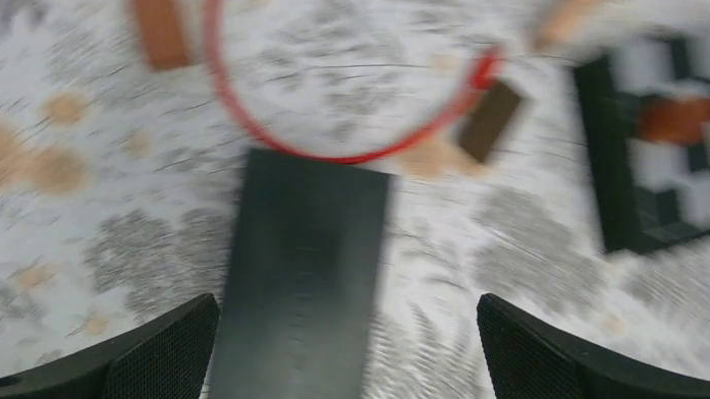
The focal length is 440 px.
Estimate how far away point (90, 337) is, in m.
0.273
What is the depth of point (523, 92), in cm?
34.0
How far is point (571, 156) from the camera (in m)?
0.350
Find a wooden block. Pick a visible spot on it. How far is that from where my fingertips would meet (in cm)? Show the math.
Where the fingertips would meet: at (349, 298), depth ≈ 14.9 cm
Wooden block: at (157, 13), depth ≈ 27.0 cm
Forward = object depth - fingertip depth = 27.0 - 14.9 = 12.1 cm
Right of the fingertips ≈ -12.1 cm
Down from the fingertips ≈ -16.2 cm
Total distance = √(forward² + right² + down²) = √(12.1² + (-12.1)² + (-16.2)²) = 23.6 cm
